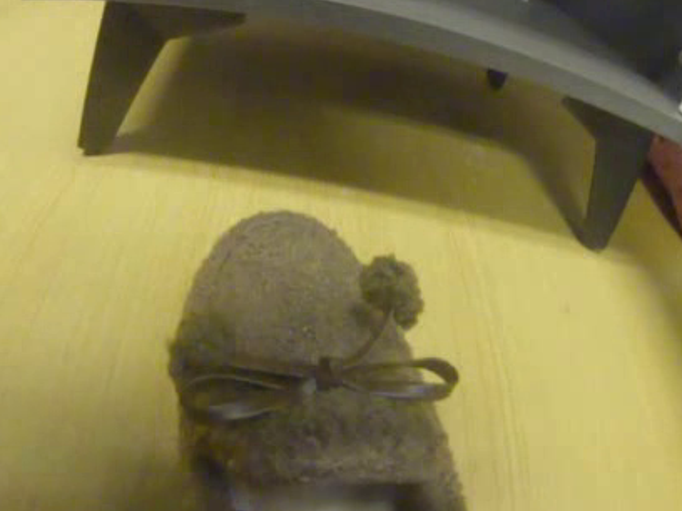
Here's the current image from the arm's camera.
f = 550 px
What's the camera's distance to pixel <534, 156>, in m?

0.422 meters

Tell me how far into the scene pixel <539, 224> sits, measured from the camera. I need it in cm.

35.0 centimeters

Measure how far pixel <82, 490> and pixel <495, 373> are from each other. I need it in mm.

187 millimeters

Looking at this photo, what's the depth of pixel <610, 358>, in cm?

27.6 centimeters

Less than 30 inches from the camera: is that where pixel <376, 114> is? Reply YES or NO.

YES

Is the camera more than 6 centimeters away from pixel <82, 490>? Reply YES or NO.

YES

